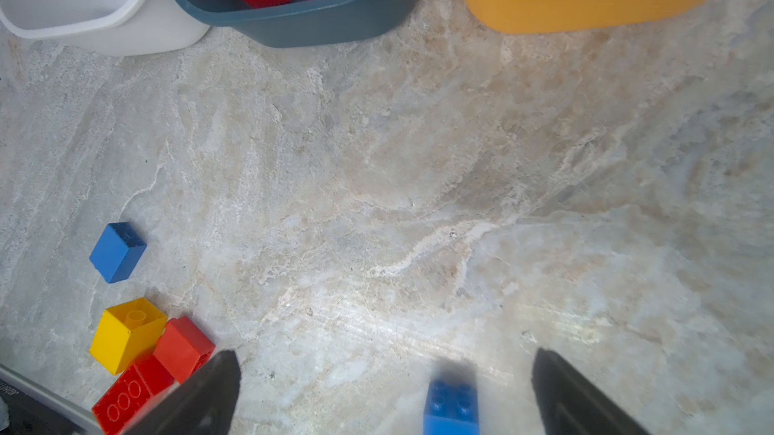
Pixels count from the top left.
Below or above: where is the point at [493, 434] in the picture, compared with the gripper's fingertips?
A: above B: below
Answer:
B
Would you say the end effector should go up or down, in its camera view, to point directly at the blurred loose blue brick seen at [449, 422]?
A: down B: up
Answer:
A
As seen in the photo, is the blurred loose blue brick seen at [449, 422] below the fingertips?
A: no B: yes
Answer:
B
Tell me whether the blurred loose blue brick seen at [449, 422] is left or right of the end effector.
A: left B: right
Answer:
B
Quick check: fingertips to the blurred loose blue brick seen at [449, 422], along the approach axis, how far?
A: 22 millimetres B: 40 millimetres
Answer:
B
